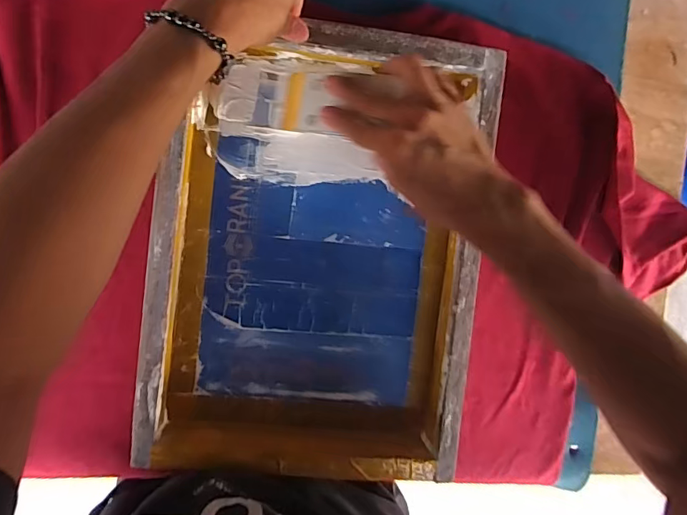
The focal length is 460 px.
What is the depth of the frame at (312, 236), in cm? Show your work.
Edges: (342, 24), (287, 474)
Physical size ≈ 41.9 cm
Size in pixels = √((342 - 287)² + (474 - 24)²) = 453 px
Depth = focal length × physical size / size in pixels = 460 × 41.9 / 453 = 42.5 cm
